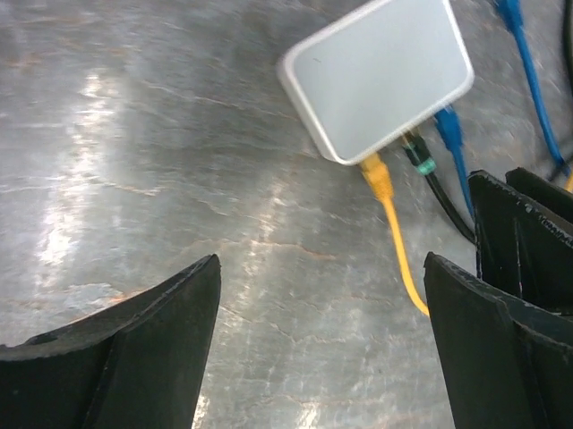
Q: What depth does the camera see the point at x=89, y=378 at? Tell me briefly.
A: Maybe 6.9cm.
Q: Depth reading at the point at x=86, y=236? Tell me briefly.
A: The camera is 22.0cm from the point at x=86, y=236.
Q: Of the two, the point at x=518, y=273 and the point at x=150, y=198, which one is farther back? Tell me briefly.
A: The point at x=150, y=198.
Q: Camera distance of the point at x=15, y=37? Tell me briefly.
A: Somewhere near 18.7cm.
Q: The point at x=444, y=163: less than 50cm from camera? (Y/N)
A: Y.
